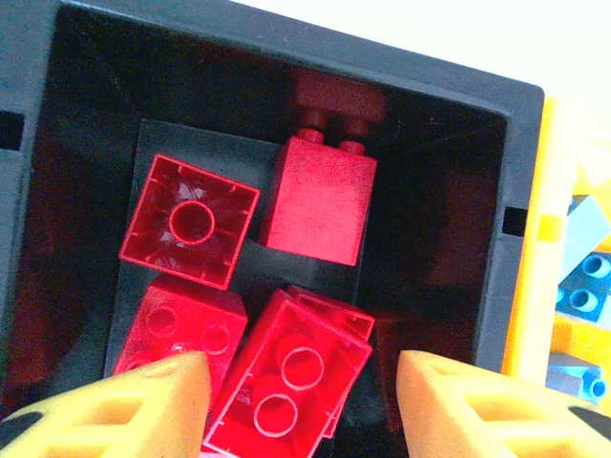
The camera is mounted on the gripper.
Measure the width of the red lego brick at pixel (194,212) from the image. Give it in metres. 0.031 m
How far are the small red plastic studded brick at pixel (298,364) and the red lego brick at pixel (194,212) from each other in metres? 0.057 m
